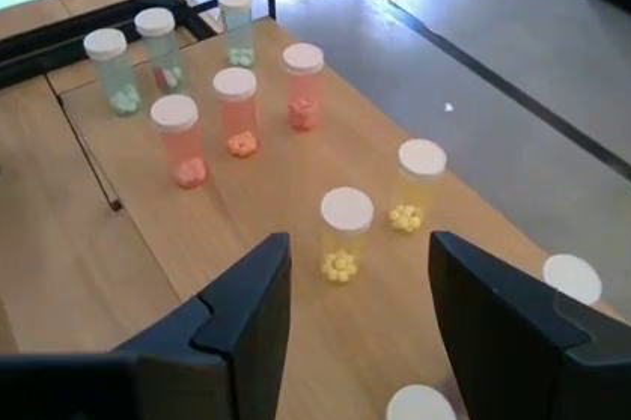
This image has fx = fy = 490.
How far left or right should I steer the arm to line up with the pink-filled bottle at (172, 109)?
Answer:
left by 99 mm
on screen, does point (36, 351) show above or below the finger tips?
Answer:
below
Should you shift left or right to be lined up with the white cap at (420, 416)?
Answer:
right
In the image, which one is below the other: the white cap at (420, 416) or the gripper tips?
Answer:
the white cap at (420, 416)
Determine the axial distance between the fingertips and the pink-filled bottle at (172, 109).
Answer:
around 186 mm
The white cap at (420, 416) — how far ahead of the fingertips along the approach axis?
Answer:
around 42 mm
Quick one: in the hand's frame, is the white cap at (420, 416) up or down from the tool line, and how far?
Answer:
down by 96 mm
